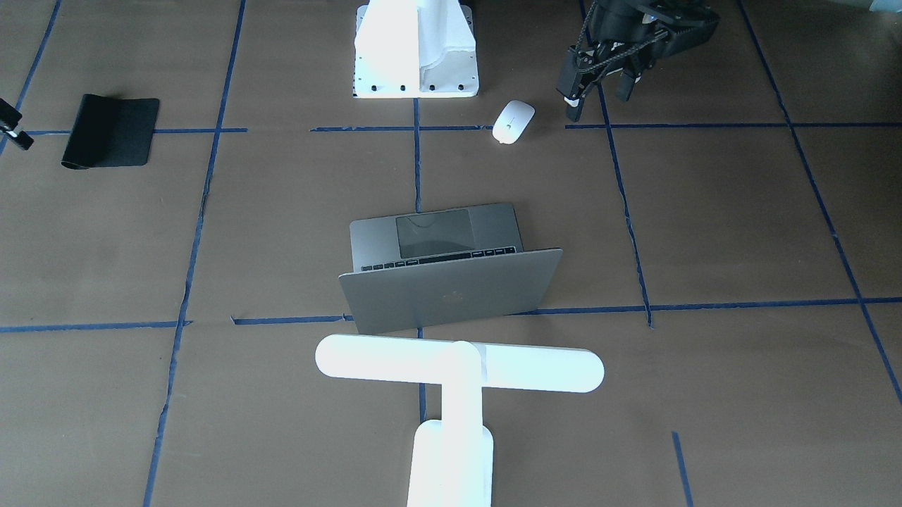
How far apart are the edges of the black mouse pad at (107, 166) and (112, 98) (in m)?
0.16
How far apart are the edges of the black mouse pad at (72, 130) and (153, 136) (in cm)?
14.2
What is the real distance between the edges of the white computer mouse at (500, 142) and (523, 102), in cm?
11.1
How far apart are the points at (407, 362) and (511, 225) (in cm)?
50.0
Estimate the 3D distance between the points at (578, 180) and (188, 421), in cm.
80.3
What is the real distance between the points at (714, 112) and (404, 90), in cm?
67.1
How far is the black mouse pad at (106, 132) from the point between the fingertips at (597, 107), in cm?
92.9
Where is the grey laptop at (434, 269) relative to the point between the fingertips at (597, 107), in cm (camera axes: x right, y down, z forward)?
-22.6, 22.4, -1.9
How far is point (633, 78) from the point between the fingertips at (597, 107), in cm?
5.7
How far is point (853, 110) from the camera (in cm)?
107.2
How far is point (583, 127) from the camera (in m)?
1.02
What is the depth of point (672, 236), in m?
0.92
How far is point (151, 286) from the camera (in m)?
0.84
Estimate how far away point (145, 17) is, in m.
1.08
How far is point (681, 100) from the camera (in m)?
1.06
